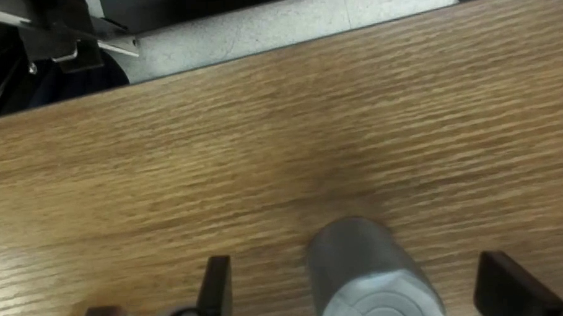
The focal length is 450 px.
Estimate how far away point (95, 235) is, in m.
0.216
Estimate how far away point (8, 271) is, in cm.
22.2
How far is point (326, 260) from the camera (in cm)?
17.7
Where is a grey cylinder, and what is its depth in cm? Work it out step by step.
Pixel: (381, 312)
Endpoints: (315, 305), (429, 284)
Size in the image = sqrt((429 - 315)**2 + (305 - 284)**2) = 116 px
Real size ~ 3.8 cm
Distance from the camera = focal length * real size / size in the image = 450 * 3.8 / 116 = 14.7 cm
